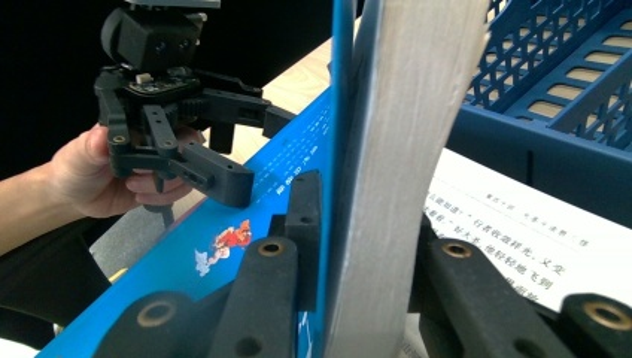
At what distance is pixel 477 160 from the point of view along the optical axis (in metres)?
0.175

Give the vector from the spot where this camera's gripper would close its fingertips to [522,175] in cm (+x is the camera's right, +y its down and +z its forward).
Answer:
(9.0, -0.8, 4.1)

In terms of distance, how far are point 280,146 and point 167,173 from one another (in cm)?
6.8

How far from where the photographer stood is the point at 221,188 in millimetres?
170

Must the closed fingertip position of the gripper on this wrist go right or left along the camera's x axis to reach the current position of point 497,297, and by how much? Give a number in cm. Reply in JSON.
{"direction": "right", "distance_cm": 2.3}

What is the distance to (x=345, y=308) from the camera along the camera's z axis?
2.56 inches

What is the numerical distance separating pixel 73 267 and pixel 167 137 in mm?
335

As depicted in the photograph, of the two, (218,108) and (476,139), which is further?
(218,108)

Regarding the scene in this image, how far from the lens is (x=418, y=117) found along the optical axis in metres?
0.058

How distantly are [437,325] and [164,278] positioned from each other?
15.4 cm

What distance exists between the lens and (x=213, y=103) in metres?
0.227

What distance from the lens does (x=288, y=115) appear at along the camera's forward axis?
23.0 centimetres

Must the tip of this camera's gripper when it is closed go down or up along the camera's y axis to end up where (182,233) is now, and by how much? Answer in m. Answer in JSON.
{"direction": "down", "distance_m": 0.026}

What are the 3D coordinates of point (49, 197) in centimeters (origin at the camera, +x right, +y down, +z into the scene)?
(-20.6, 1.5, 24.9)

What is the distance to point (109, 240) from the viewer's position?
69.51 inches

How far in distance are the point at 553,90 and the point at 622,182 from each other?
0.624ft

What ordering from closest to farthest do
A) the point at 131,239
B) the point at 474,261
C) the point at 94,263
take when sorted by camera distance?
the point at 474,261 → the point at 94,263 → the point at 131,239

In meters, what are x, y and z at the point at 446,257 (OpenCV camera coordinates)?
(0.028, 0.017, 0.070)

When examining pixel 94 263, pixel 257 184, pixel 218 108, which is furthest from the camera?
pixel 94 263

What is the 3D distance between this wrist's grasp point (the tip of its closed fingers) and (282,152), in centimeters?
9.7

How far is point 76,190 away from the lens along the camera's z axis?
0.763 feet

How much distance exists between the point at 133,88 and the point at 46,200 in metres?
0.132

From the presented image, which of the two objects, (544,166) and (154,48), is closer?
(544,166)

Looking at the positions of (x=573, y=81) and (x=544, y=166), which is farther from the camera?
(x=573, y=81)

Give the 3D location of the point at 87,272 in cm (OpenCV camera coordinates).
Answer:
(-28.8, 11.8, 40.6)

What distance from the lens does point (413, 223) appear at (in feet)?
0.208

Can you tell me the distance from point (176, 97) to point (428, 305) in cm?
20.1
